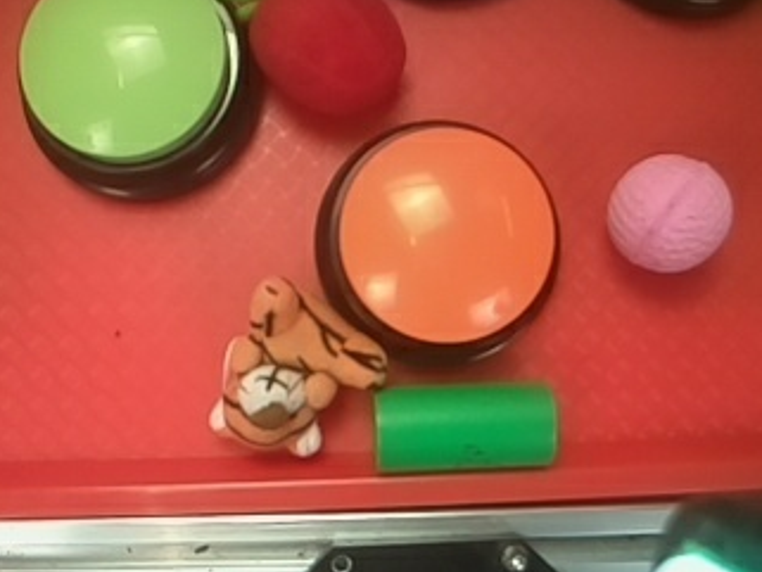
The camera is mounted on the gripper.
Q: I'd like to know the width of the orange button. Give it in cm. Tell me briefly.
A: 8 cm
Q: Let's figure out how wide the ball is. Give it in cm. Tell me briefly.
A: Something like 4 cm.
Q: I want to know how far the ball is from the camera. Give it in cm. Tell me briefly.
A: Close to 25 cm.
